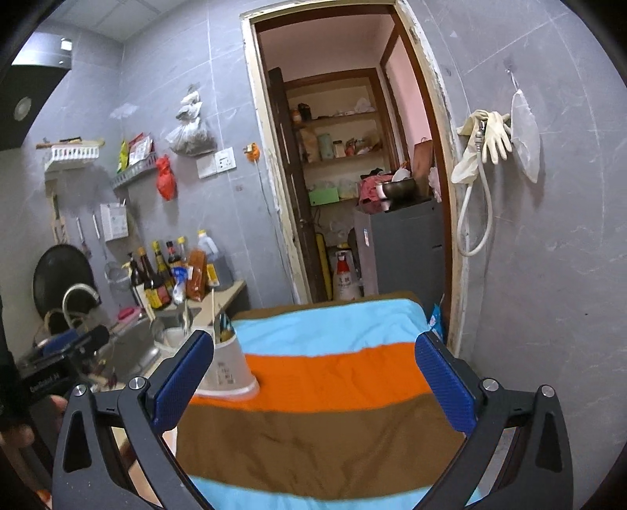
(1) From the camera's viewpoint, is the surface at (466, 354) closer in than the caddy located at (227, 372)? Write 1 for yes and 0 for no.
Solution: 0
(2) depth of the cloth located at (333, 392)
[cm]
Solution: 37.0 centimeters
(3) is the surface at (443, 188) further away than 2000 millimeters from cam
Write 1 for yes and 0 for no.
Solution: 0
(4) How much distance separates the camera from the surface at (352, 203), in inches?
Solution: 82.9 inches
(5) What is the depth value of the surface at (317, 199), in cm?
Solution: 202.2 centimeters
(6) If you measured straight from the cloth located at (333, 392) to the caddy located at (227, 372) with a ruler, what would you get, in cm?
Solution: 18.5 centimeters
